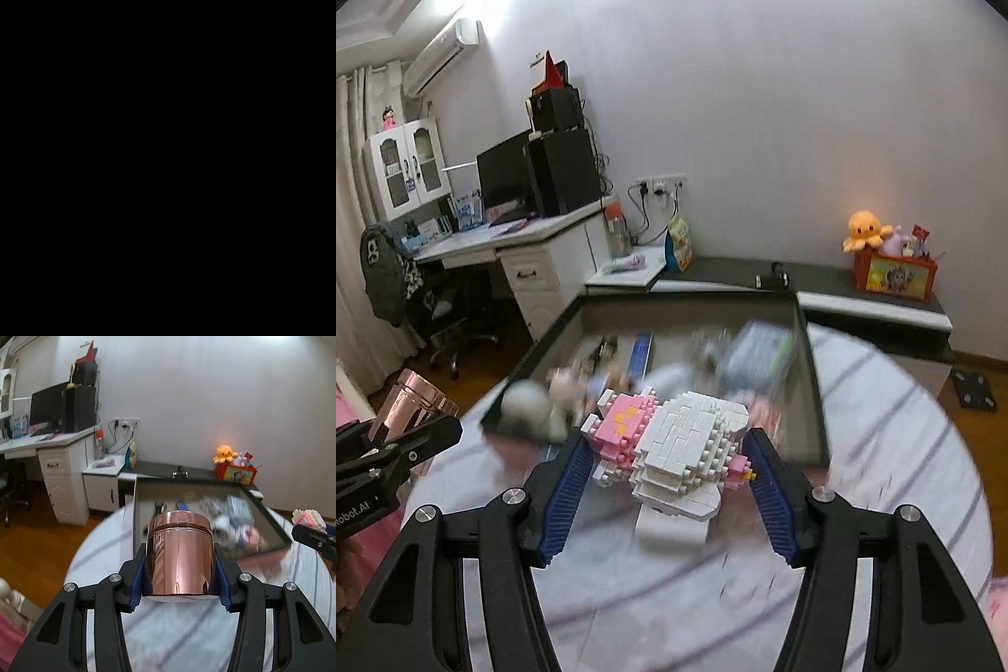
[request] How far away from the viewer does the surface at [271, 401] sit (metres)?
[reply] I'd say 0.995 m.
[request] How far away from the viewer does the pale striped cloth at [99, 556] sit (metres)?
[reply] I'd say 0.235 m.
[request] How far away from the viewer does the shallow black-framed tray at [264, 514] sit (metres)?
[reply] I'd say 0.307 m.
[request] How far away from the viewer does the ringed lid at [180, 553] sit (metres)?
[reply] I'd say 0.080 m.
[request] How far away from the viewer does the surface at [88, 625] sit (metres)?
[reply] I'd say 0.140 m.
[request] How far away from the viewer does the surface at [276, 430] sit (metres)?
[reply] I'd say 1.145 m.
